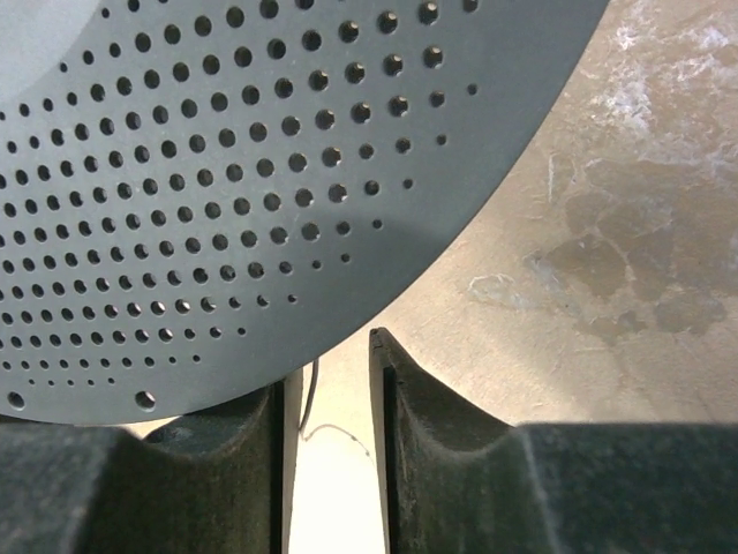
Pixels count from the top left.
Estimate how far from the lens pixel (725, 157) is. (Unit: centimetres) 17.5 centimetres
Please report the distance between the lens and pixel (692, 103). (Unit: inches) 7.3 inches
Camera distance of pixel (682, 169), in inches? 7.2 inches
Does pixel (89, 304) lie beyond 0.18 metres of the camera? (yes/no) No
